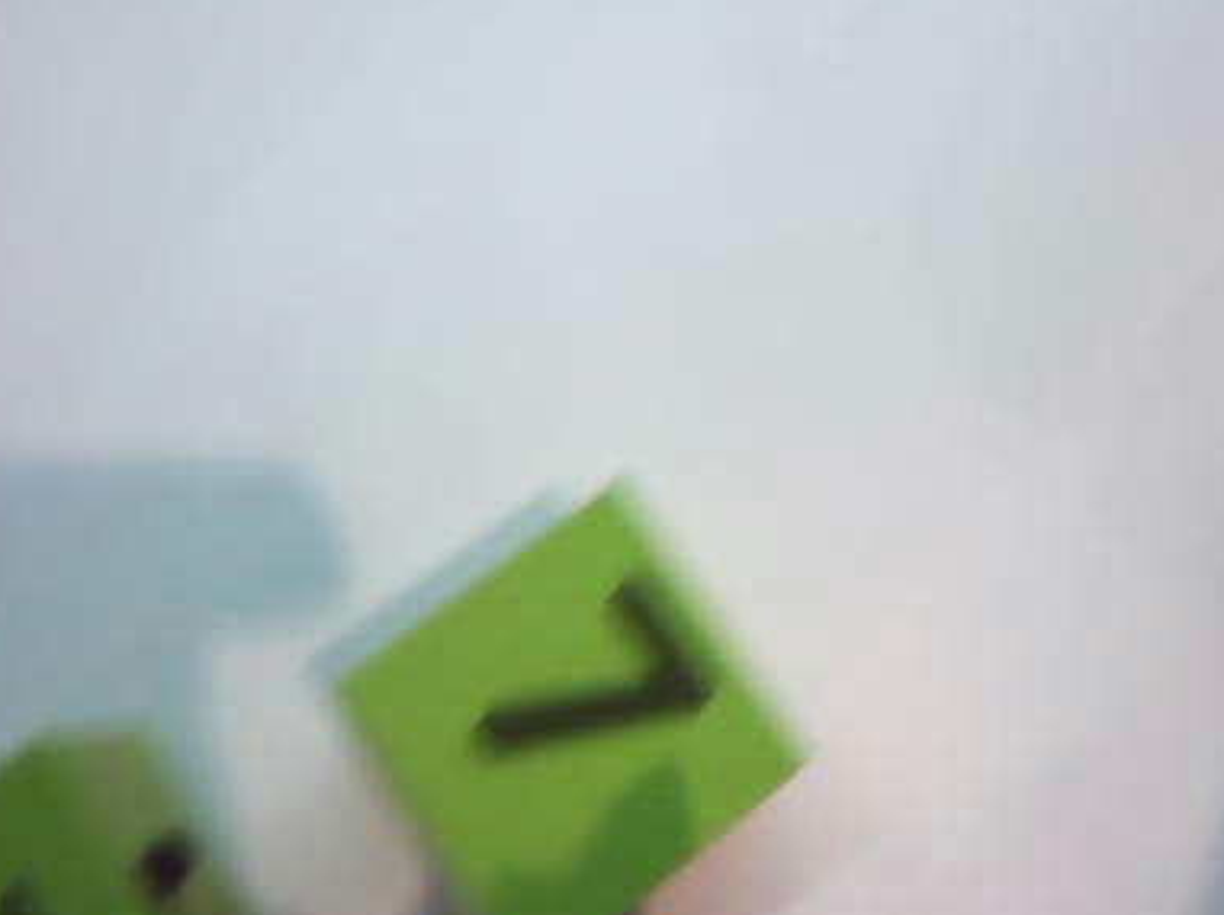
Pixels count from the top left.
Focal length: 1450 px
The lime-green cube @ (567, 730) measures 4.9 cm across.
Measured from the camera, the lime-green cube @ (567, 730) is 20.7 cm away.
